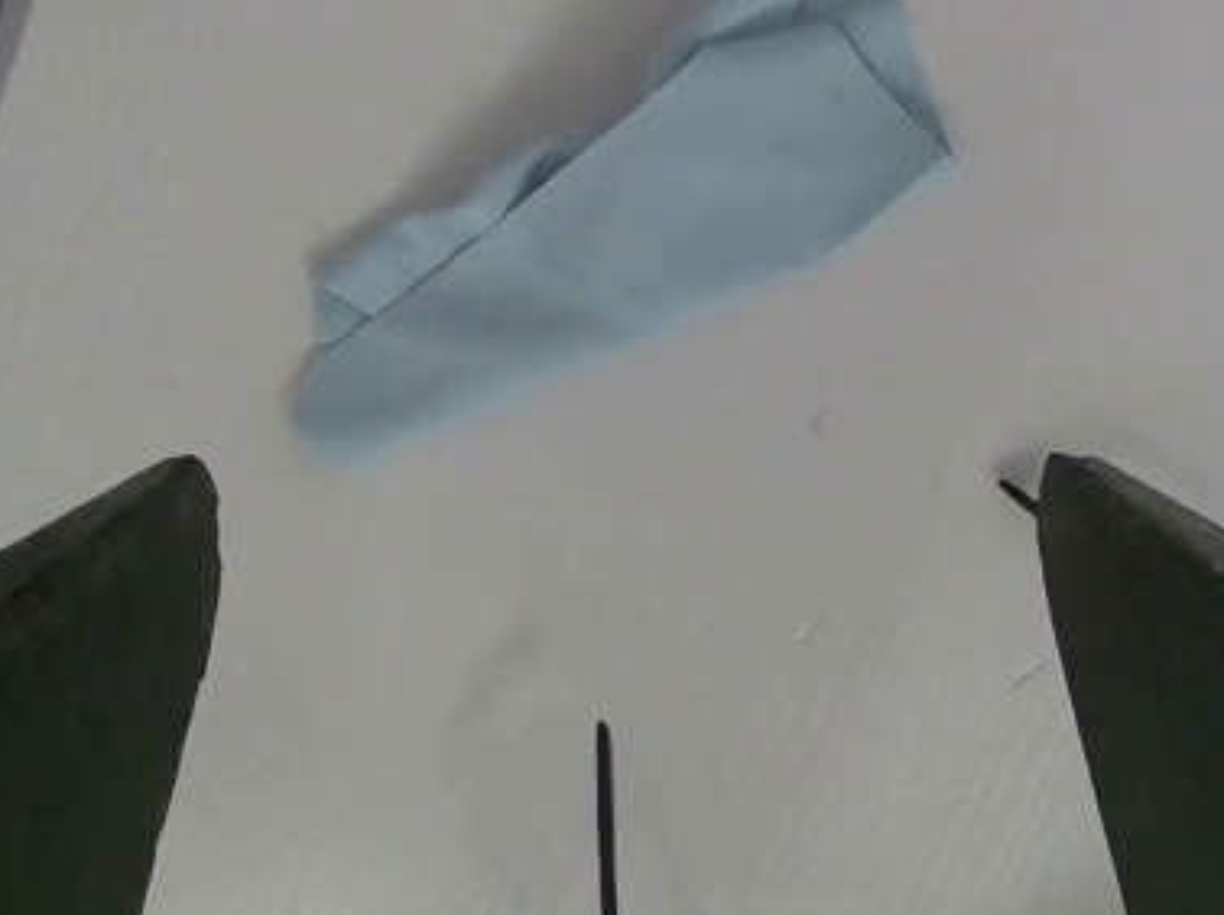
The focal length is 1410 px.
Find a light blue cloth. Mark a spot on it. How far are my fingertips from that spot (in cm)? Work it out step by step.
Where the fingertips would meet: at (627, 486), depth ≈ 14.9 cm
Light blue cloth: at (621, 228), depth ≈ 26.6 cm
Forward = object depth − fingertip depth = 26.6 − 14.9 = 11.7 cm
Right of the fingertips ≈ -0.3 cm
Down from the fingertips ≈ -3.5 cm
Straight-line distance = √(forward² + right² + down²) = √(11.7² + (-0.3)² + (-3.5)²) = 12.2 cm
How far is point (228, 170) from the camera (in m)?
0.279
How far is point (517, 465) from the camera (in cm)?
28.9
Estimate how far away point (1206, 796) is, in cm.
10.5
